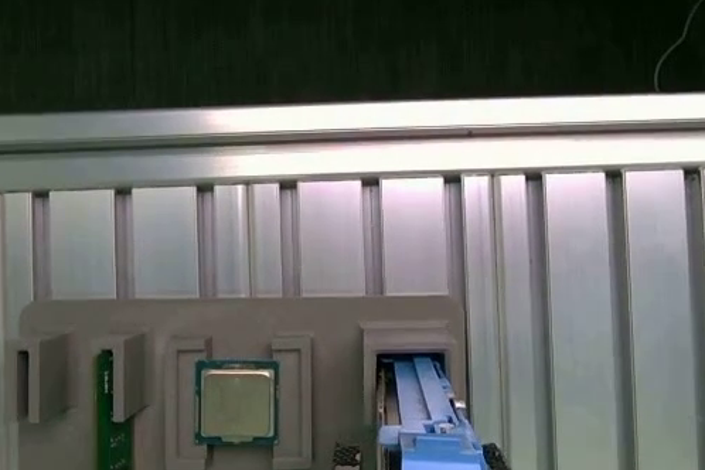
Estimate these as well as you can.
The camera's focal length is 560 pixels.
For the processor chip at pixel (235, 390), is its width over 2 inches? no
